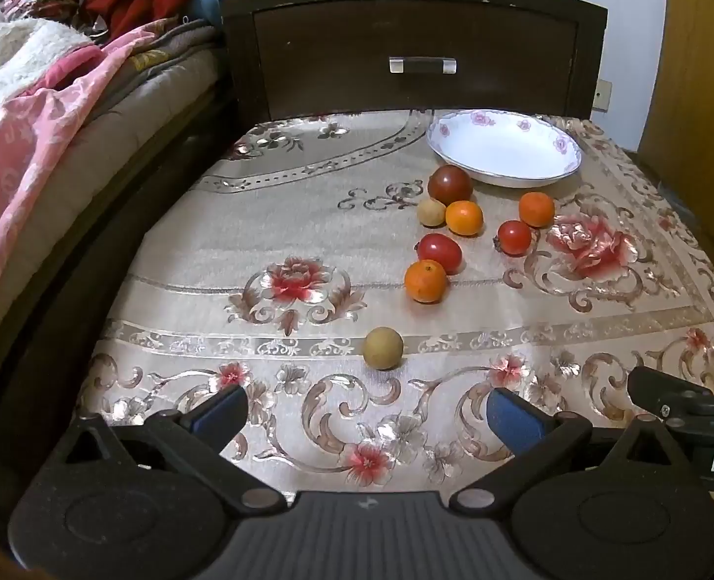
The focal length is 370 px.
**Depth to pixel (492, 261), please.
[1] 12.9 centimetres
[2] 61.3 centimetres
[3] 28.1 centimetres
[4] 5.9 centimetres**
3

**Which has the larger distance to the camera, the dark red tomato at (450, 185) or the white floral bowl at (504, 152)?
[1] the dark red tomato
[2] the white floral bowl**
2

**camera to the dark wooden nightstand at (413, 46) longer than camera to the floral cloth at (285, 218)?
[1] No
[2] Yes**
2

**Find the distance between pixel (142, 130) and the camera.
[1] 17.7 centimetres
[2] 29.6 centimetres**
2

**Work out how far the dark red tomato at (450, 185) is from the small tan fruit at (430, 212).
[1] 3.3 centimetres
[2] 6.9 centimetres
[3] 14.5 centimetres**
1

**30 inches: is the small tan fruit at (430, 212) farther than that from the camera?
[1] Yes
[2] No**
2

